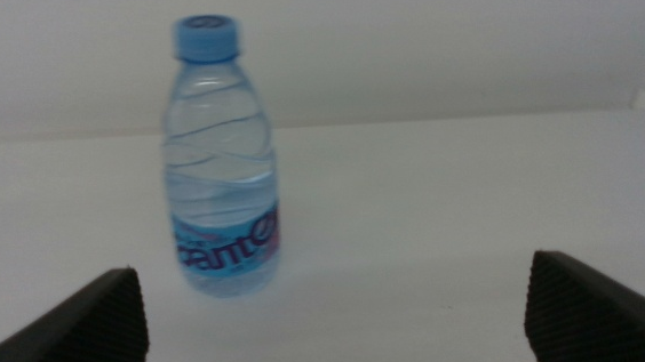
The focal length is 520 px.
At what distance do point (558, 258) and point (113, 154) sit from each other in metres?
0.437

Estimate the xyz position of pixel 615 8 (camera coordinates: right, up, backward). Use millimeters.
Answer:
(313, 185, -560)

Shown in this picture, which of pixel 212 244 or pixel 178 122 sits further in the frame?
pixel 212 244

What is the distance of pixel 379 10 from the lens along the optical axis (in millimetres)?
519

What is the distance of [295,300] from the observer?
32.0cm

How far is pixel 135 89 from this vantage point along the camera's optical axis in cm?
52.8

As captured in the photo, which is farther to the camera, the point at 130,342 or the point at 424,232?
the point at 424,232

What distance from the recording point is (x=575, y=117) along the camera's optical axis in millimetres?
558

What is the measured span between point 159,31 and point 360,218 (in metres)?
0.278

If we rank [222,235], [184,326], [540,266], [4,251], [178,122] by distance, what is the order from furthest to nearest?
[4,251], [184,326], [222,235], [178,122], [540,266]

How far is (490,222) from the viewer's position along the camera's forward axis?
39.8 centimetres

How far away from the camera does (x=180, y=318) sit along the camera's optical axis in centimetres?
30.6

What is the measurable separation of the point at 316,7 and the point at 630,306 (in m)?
0.462

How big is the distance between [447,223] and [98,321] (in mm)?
324

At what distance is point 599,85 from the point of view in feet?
1.998

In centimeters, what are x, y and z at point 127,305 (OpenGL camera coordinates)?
(-4.3, -2.7, -11.3)

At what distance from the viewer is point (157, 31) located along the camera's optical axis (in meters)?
0.500

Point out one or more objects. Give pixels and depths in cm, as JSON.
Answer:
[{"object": "table", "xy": [431, 218], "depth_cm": 39.9}]
